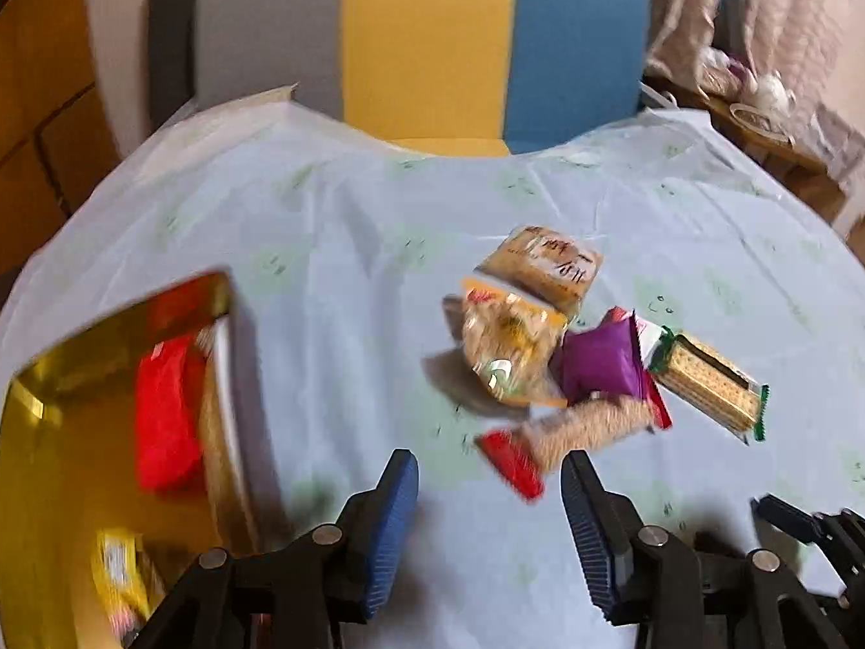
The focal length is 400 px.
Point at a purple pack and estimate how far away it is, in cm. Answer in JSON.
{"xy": [601, 361], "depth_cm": 22.3}
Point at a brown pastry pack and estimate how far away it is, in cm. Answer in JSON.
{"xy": [543, 264], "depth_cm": 29.8}
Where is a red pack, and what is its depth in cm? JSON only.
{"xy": [169, 413], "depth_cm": 18.6}
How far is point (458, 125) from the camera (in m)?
0.829
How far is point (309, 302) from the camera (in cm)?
26.9
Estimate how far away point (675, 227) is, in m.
0.404
